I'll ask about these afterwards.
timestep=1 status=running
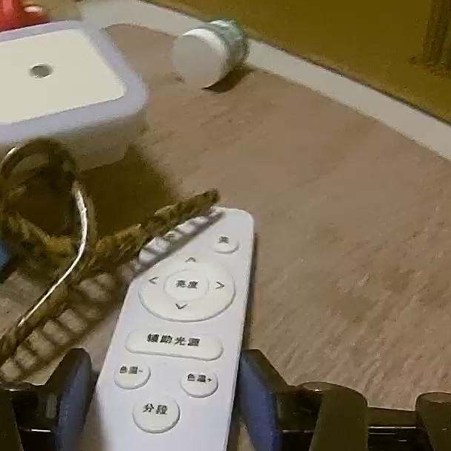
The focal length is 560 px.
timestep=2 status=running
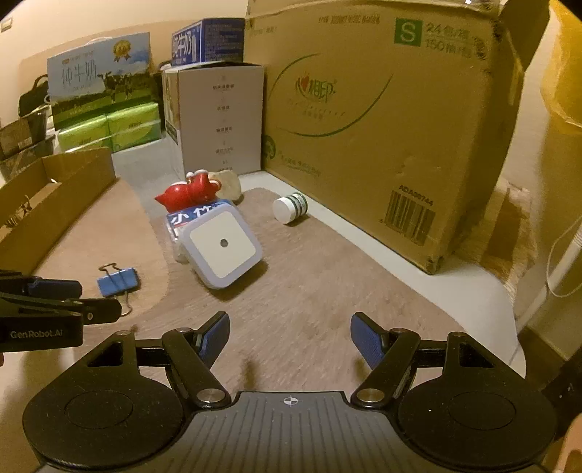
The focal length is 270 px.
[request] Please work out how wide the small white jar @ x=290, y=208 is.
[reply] 3.0cm.
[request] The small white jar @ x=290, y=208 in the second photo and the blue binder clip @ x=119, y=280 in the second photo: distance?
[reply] 20.0cm.
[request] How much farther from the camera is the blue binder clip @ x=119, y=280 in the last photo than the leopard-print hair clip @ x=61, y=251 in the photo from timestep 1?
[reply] 5.1cm.
